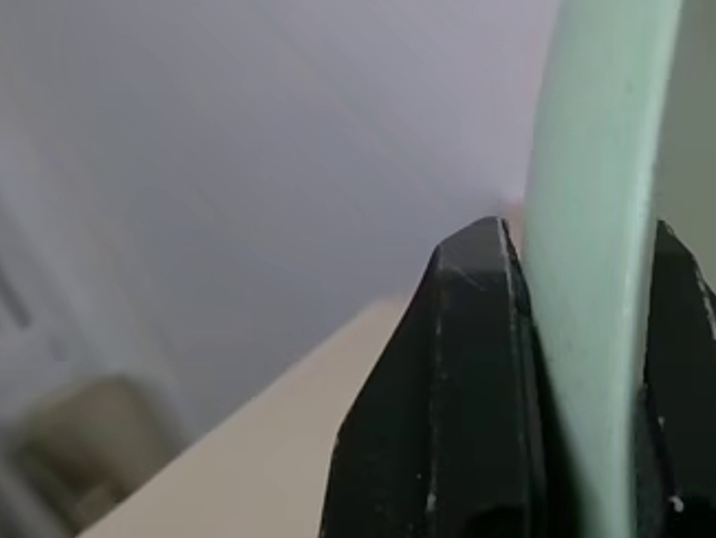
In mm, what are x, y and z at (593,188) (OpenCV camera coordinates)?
(19, -6, 67)

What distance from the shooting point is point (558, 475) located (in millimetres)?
66

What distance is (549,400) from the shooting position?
68 mm

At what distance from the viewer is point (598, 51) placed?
0.070 meters

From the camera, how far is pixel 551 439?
2.64 inches

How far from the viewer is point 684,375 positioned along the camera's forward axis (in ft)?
0.205

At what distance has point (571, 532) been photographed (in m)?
0.065

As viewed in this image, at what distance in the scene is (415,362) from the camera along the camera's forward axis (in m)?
0.068

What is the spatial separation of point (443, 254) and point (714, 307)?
0.074 feet

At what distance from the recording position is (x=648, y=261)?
0.064m

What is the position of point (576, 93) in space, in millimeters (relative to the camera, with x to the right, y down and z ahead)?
(18, -15, 71)

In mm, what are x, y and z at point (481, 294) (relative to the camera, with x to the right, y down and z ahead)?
(10, 2, 69)

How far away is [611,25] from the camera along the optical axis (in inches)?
2.72
